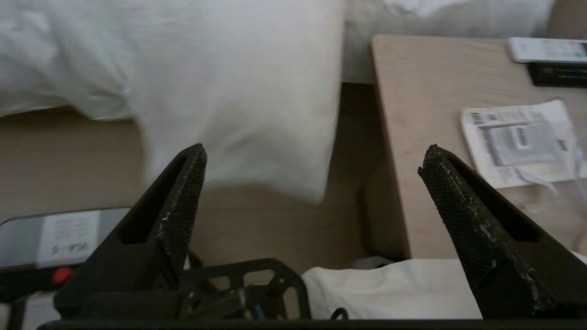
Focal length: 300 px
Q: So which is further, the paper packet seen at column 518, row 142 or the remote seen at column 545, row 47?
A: The remote.
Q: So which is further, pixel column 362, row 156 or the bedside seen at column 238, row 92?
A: Pixel column 362, row 156.
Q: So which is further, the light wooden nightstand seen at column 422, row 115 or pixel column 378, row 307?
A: The light wooden nightstand seen at column 422, row 115.
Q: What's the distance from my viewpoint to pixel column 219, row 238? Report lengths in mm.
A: 850 mm.
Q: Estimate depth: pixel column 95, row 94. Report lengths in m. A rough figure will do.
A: 0.62 m.
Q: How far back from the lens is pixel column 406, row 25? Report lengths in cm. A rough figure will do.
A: 53 cm.
